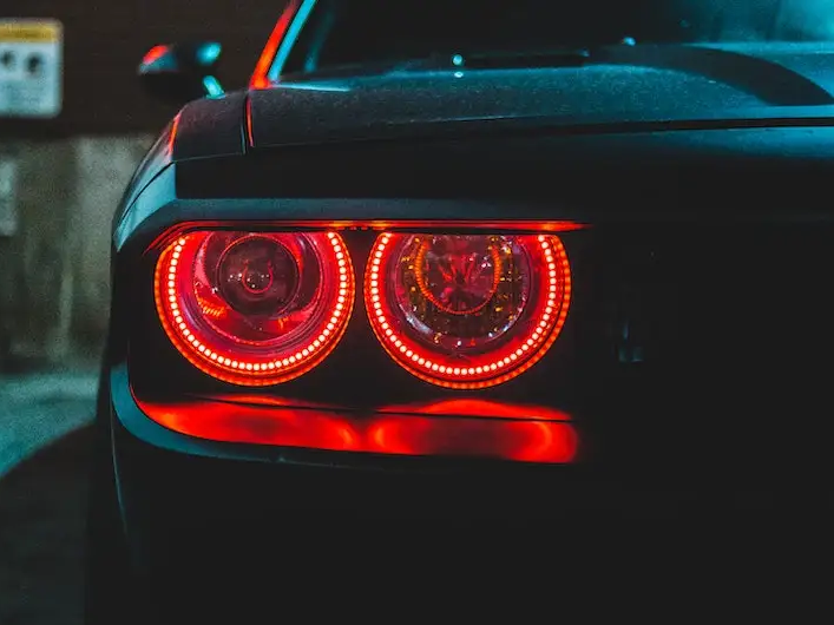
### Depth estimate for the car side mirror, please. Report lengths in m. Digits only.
2.88

